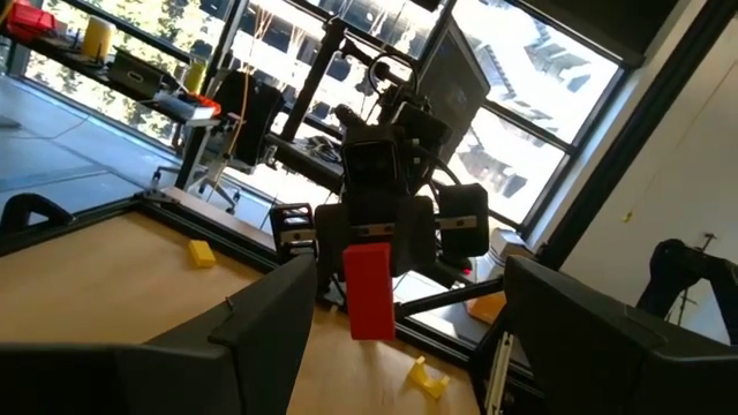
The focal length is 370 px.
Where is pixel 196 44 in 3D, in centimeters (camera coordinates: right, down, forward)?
(-155.7, -147.6, 326.8)

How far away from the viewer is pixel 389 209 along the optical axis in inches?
13.54

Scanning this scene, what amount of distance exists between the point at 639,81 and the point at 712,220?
4.156ft

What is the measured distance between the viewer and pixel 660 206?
292.6cm

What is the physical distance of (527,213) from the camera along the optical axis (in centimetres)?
371.6

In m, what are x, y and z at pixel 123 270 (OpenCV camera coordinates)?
(-0.367, 0.087, 0.544)

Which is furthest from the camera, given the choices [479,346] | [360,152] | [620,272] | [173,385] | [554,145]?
[554,145]

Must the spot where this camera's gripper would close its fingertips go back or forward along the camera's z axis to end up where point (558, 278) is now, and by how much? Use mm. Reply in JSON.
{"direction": "back", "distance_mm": 23}

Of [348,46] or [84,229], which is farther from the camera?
[348,46]

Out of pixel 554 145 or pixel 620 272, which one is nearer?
pixel 620 272

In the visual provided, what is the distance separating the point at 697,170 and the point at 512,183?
1394mm

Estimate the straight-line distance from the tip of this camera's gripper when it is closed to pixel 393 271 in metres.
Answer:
0.19

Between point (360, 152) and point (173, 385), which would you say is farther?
point (360, 152)

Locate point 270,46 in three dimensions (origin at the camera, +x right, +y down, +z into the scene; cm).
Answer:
(-90.3, -145.4, 327.6)

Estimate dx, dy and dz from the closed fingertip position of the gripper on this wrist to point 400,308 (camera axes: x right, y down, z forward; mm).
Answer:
(46, 177, 642)

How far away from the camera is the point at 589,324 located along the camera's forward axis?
0.07m

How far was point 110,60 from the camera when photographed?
201.4cm

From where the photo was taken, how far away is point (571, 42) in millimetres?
3307

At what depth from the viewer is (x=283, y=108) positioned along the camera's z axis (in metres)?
3.07

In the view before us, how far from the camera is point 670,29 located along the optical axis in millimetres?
3008

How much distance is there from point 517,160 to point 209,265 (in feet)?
11.32

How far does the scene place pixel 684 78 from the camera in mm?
576

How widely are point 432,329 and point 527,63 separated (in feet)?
10.78

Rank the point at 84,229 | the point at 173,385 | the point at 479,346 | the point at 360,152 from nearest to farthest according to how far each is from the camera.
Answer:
the point at 173,385 < the point at 360,152 < the point at 84,229 < the point at 479,346

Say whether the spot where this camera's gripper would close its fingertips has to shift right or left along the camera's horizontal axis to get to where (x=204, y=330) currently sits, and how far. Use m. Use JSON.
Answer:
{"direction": "left", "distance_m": 0.039}

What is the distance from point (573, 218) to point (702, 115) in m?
3.08

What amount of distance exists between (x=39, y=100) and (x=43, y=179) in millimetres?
1652
